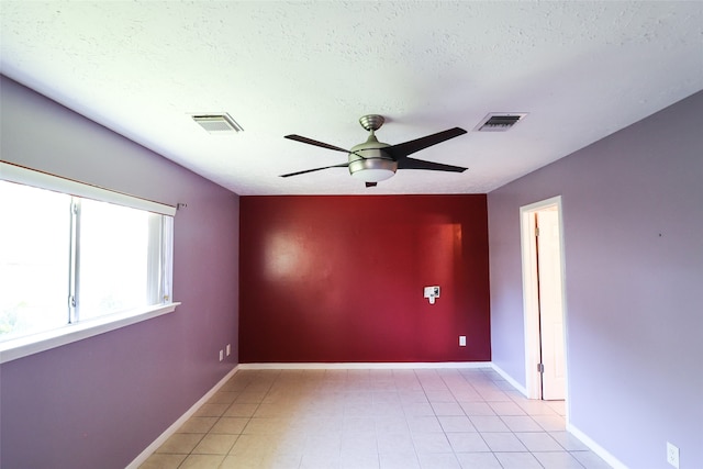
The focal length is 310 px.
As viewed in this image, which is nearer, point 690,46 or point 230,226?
point 690,46

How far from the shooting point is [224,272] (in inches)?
149

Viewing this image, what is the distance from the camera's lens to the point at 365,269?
14.0 feet

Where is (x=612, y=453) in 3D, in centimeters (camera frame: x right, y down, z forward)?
(185, 155, 220)

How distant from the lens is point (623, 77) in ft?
4.76

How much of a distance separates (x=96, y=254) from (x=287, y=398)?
231 cm

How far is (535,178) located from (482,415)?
236cm

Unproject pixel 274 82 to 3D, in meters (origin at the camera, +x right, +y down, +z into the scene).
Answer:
(-0.37, -0.72, 1.47)

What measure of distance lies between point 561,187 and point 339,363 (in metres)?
3.29

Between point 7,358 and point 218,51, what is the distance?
163 centimetres

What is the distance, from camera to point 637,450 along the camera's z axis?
6.51 ft

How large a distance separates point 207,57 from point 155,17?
230mm

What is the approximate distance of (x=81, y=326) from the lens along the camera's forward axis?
5.89 ft

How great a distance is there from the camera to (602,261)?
7.41 ft

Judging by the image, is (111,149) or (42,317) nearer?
(42,317)

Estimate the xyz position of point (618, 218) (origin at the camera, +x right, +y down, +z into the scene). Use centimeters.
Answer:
(183, -11, 212)

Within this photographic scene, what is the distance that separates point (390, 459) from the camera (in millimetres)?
2307

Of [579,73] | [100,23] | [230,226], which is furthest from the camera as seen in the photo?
[230,226]

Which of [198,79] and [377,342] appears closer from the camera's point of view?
[198,79]

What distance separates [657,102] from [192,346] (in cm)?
392

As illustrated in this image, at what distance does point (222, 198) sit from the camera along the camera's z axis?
375 cm

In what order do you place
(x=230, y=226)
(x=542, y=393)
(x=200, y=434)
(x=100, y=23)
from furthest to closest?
(x=230, y=226) > (x=542, y=393) > (x=200, y=434) > (x=100, y=23)

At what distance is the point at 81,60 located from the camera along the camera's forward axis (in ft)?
4.26
